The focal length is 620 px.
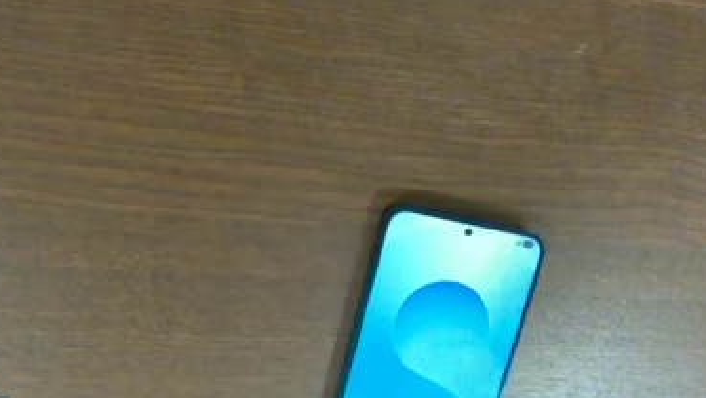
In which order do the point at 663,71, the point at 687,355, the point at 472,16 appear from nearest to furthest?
the point at 472,16 → the point at 663,71 → the point at 687,355

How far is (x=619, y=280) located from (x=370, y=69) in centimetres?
15.8

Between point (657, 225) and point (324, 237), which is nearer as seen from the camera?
point (324, 237)

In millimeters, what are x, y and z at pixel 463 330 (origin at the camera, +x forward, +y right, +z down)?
(277, 49, 59)

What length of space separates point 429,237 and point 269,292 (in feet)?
0.237

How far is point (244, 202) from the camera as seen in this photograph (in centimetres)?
25.4

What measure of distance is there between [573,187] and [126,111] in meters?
0.198

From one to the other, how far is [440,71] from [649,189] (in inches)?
4.65

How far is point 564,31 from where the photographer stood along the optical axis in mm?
277

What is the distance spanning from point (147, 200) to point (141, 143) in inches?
0.90

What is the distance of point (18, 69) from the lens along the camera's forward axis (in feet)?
0.741

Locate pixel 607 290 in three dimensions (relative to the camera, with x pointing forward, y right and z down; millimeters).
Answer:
(303, 121, 44)

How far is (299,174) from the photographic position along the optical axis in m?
0.258

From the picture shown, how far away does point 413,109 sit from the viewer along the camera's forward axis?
26.6cm

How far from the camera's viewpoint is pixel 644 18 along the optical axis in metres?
0.285

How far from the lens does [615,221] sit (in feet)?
0.977

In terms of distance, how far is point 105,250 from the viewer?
244 millimetres

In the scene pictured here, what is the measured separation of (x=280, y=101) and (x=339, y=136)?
0.093ft

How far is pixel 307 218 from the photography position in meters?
0.262

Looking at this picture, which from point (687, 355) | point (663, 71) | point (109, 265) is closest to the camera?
point (109, 265)

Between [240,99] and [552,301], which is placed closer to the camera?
[240,99]

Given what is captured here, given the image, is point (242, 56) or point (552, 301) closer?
point (242, 56)

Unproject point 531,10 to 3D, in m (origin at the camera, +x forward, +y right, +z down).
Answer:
(0.272, 0.075, -0.080)
